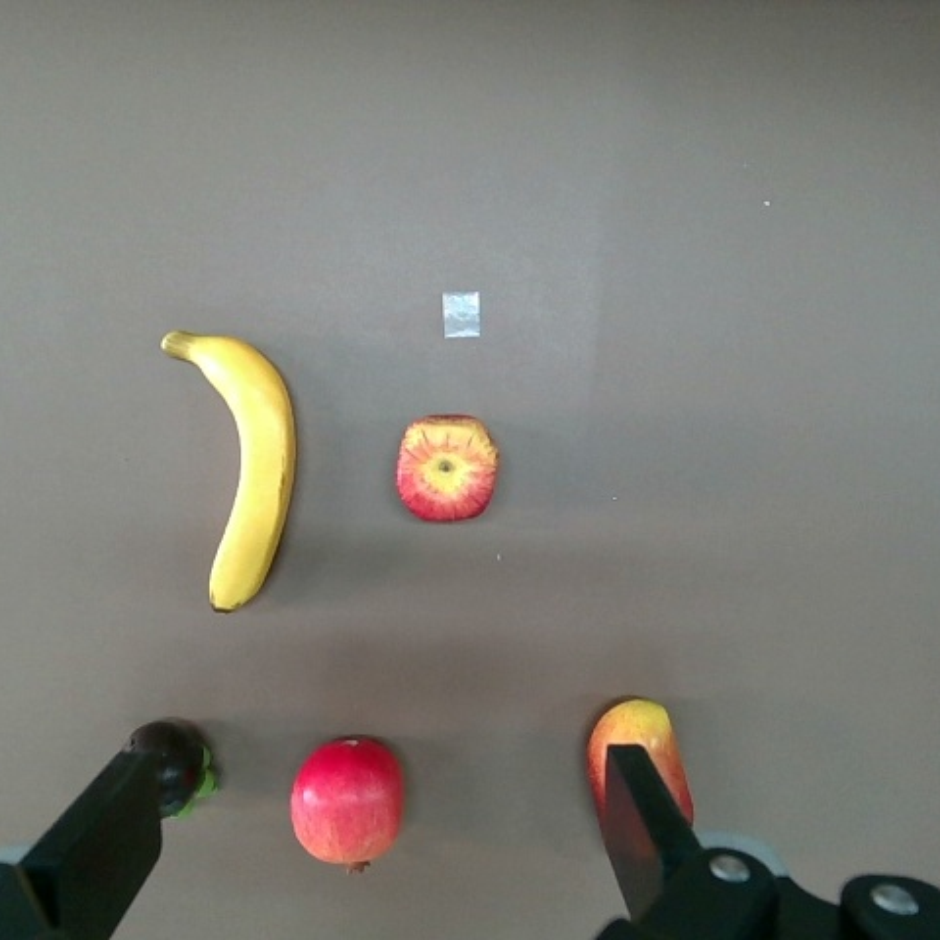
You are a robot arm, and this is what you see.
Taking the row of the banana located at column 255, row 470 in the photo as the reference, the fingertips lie below it.
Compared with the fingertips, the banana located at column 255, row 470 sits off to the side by 106 mm left.
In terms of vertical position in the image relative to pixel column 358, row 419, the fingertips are further down.
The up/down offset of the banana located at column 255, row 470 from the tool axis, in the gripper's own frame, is 38 mm up.
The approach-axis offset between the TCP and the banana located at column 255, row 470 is 329 mm.
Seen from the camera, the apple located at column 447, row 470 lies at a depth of 461 mm.
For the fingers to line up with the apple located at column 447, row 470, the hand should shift 17 mm right.
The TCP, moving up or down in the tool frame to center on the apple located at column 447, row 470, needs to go 41 mm up.
